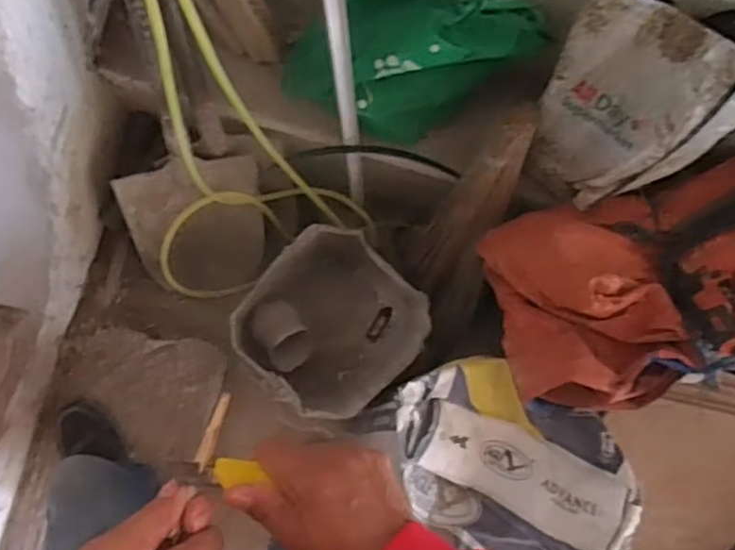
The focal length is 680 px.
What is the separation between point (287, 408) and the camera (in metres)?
1.113

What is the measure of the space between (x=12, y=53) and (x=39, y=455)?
2.318ft

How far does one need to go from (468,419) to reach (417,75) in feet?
1.745

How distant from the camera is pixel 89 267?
4.321 ft

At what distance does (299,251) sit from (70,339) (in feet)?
1.547

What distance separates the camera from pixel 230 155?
1228 mm

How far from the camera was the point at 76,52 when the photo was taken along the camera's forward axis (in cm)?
112.3

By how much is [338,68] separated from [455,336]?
24.78 inches

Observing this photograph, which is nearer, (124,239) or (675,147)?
(675,147)

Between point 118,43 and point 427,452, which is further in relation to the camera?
point 118,43

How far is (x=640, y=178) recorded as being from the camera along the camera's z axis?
104.4 centimetres

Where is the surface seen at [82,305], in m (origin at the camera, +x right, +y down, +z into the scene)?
(-0.549, 0.061, 1.297)

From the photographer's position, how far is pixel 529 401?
99.7cm

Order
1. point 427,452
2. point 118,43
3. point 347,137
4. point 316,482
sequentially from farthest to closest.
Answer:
point 118,43, point 347,137, point 427,452, point 316,482

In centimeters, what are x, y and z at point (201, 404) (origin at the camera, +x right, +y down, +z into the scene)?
(-31.9, 25.0, 127.9)

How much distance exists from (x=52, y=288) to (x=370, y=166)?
65.2 centimetres

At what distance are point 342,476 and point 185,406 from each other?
923mm

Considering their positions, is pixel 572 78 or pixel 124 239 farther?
pixel 124 239

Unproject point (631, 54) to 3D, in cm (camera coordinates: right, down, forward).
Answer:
(35.9, -29.7, 97.7)

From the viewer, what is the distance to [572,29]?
1010 mm

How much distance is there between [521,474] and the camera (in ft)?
3.339

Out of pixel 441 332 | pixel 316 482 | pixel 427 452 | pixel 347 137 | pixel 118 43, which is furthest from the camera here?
pixel 441 332

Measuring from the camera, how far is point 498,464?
102.8 cm
